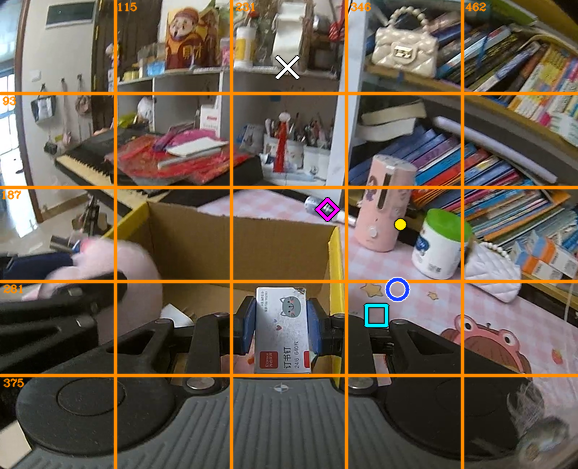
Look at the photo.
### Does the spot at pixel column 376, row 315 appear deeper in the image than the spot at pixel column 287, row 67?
no

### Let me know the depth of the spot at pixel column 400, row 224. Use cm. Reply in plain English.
The image puts the spot at pixel column 400, row 224 at a depth of 45.1cm.

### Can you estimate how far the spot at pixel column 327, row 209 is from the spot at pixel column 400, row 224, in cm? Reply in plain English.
The actual distance between the spot at pixel column 400, row 224 and the spot at pixel column 327, row 209 is close to 15.4cm.

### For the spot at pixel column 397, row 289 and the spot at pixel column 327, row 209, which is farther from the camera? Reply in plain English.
Between the spot at pixel column 327, row 209 and the spot at pixel column 397, row 289, the one that lies farther from the camera is the spot at pixel column 327, row 209.

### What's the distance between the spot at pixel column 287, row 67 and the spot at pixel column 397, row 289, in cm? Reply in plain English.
The distance of the spot at pixel column 287, row 67 from the spot at pixel column 397, row 289 is about 46.4cm.

